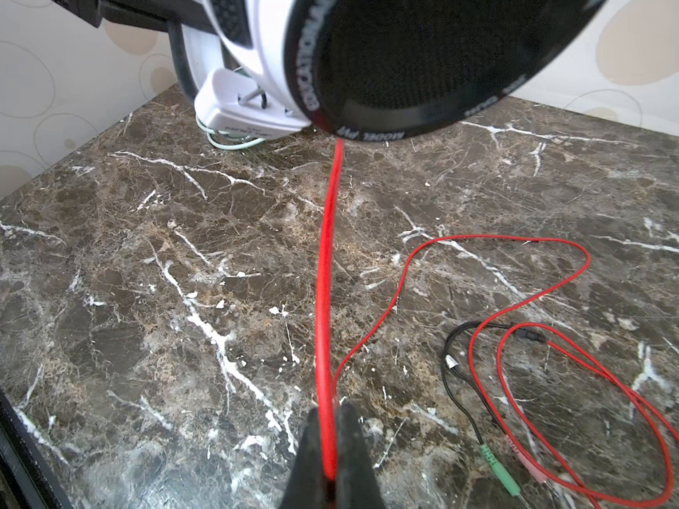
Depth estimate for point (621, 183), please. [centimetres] Approximately 38.0 centimetres.
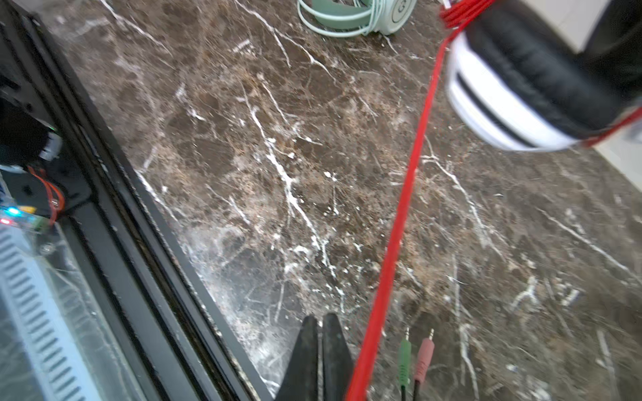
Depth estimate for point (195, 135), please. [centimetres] Approximately 33.8 centimetres.
